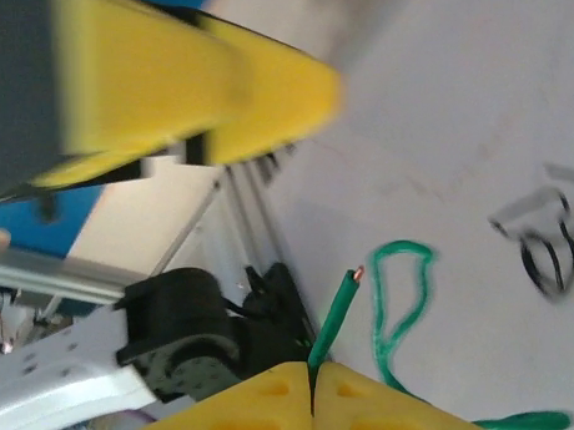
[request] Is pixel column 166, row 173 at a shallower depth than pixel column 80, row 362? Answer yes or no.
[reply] No
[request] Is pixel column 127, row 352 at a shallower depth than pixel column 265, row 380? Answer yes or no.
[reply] No
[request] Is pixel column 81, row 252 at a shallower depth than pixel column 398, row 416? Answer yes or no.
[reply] No
